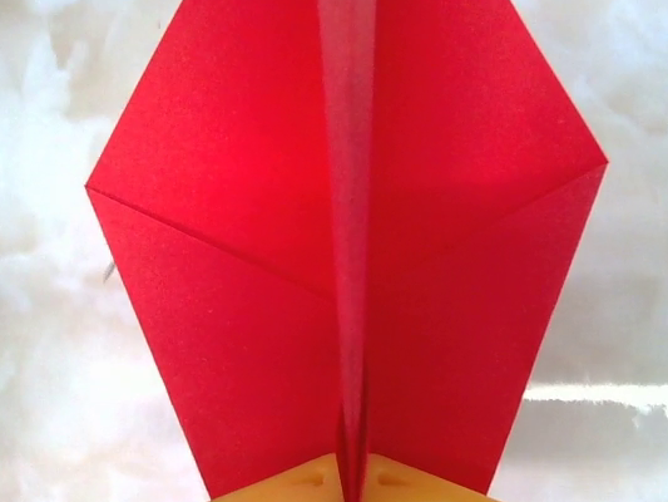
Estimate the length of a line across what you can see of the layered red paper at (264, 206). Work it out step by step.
Real size ≈ 9.5 cm
Endpoints: (105, 148), (550, 311)
Size in the image = √((550 − 105)² + (311 − 148)²) = 474 px
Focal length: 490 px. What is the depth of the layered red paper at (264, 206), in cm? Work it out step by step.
Distance = focal length × real size ÷ size in the image = 490 × 9.5 ÷ 474 = 9.8 cm
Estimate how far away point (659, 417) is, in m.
0.133
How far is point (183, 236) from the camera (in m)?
0.096
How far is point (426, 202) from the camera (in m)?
0.096
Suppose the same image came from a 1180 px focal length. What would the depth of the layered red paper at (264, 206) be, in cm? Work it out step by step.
Distance = focal length × real size ÷ size in the image = 1180 × 9.5 ÷ 474 = 23.6 cm
